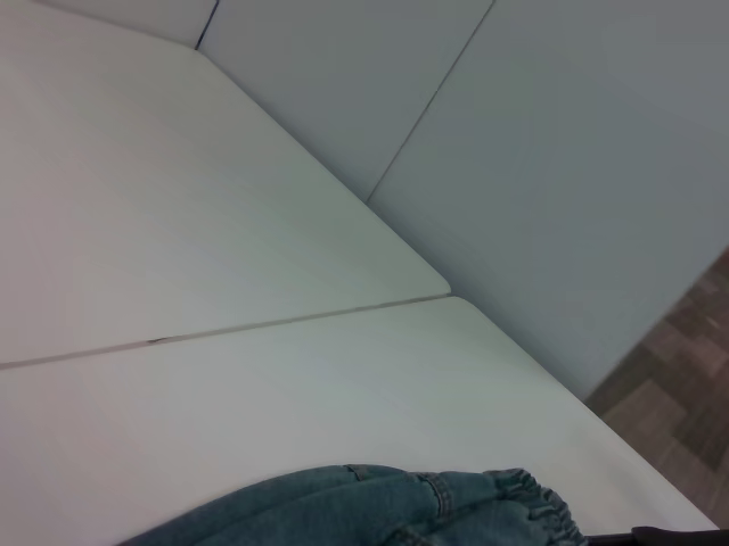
Estimate the distance from the camera to the spot at pixel 178,145. Use cm. Round it. Just the number.
78
Where along the depth axis is the spot at pixel 565,57, counting from the camera? Use cm. Round it. Just the number.
80
So how much further back is the spot at pixel 353,68 than the spot at pixel 543,420, then? Use cm. Round it. Just the number.
26
